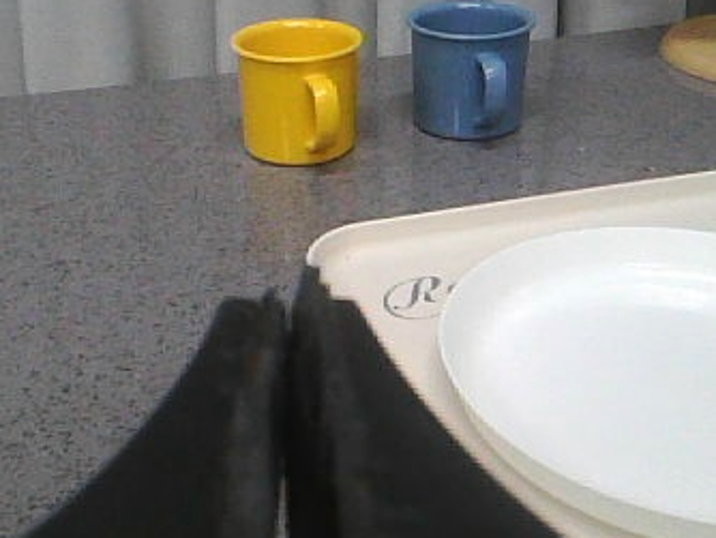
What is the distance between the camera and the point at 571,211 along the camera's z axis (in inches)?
21.43

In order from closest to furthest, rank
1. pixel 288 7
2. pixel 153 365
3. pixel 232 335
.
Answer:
pixel 232 335 < pixel 153 365 < pixel 288 7

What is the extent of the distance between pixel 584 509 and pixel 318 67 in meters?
0.306

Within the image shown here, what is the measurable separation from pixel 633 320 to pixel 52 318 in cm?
25.2

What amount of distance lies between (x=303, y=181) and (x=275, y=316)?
47.7cm

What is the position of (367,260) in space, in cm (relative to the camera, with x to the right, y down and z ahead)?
(0.5, -0.4, 51.0)

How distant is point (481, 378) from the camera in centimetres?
42.1

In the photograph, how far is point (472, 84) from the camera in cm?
62.2

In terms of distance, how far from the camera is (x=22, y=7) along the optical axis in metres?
0.699

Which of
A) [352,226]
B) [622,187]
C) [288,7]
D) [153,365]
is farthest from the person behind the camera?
[288,7]

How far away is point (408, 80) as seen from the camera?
746mm

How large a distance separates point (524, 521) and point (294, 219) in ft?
1.562

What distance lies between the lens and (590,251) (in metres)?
0.486

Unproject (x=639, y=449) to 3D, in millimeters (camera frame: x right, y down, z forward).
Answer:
(98, 62, 388)

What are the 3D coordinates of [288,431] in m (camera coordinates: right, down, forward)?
(-0.008, 0.017, 0.115)

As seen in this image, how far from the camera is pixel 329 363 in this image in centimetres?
10.5

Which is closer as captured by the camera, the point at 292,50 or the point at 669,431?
the point at 669,431

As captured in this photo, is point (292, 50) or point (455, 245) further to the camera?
point (292, 50)

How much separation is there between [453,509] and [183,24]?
713mm

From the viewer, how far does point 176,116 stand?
68.8cm

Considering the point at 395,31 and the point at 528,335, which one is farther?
the point at 395,31

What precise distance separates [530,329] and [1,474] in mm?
218

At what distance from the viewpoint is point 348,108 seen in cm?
60.6
